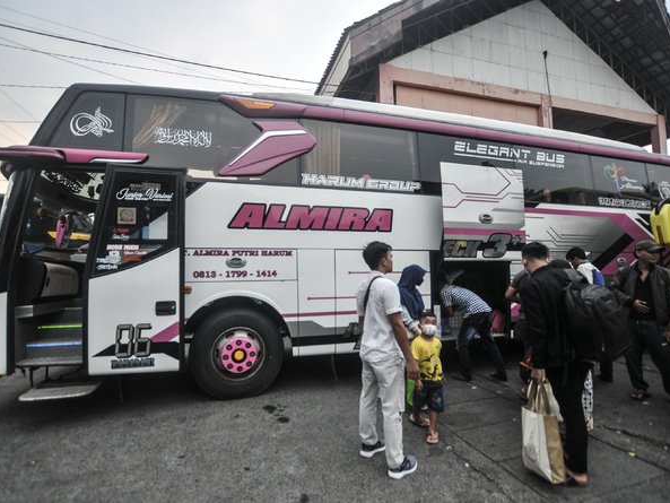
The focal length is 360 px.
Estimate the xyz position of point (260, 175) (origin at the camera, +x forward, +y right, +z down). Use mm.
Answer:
(4416, -915, -927)

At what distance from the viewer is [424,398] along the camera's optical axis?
140 inches

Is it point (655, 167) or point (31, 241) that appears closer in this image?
point (31, 241)

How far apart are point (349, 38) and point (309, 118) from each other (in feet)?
26.7

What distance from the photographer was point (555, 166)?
6281 mm

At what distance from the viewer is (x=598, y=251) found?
6571 millimetres

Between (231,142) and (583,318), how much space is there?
12.8ft

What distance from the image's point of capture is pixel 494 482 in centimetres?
276

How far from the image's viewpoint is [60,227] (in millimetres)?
5229

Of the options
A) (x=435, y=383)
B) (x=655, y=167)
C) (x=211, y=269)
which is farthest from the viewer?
(x=655, y=167)

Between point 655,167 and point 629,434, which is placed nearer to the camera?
point 629,434

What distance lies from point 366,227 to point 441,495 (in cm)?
305

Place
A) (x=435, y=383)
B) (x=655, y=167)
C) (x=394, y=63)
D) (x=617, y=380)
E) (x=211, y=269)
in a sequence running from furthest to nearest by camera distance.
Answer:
(x=394, y=63) → (x=655, y=167) → (x=617, y=380) → (x=211, y=269) → (x=435, y=383)

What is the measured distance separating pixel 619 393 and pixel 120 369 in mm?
5897

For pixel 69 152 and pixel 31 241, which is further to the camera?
pixel 31 241

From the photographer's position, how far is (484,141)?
5.77 m

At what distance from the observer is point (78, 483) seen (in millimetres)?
2660

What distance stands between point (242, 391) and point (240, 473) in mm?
1491

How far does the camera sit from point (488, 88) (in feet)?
41.7

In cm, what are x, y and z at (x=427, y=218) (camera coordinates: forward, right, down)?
(520, 130, -47)

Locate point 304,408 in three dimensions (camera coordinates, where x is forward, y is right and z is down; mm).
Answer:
(4029, -342, 1742)

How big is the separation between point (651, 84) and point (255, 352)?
64.2ft

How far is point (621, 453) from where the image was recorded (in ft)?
10.6
